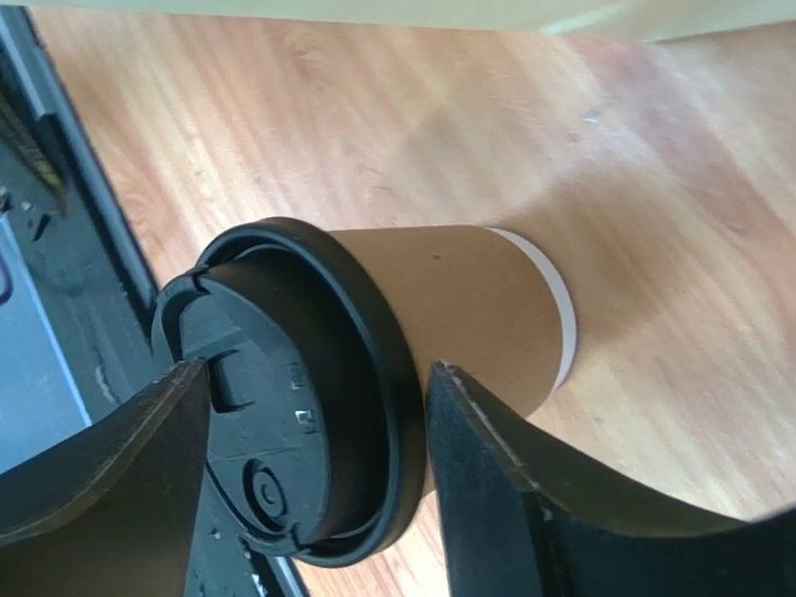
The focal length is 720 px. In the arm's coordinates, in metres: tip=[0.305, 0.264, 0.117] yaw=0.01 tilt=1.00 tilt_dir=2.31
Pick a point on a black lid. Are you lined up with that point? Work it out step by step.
Black lid: pixel (278, 311)
Where the gripper would land if lowered straight down: (328, 377)
Offset right in the picture ~ -0.012 m
Offset up in the picture ~ 0.013 m
Picture right, in the arm's axes = (cos(yaw), sin(yaw)) = (cos(0.01), sin(0.01)) = (1.000, 0.010)
Picture up, in the arm's axes = (-sin(yaw), cos(yaw)) = (-0.010, 1.000)
Move = offset right * picture right + offset up * picture up = -0.012 * (1.000, 0.010) + 0.013 * (-0.010, 1.000) = (-0.012, 0.013) m
New position = tip + move = (0.305, 0.264) + (-0.012, 0.013) = (0.293, 0.277) m
Distance to move = sqrt((-0.012)**2 + 0.013**2) = 0.018 m
Lined up (within 0.02 m)? 0.018 < 0.02, so yes
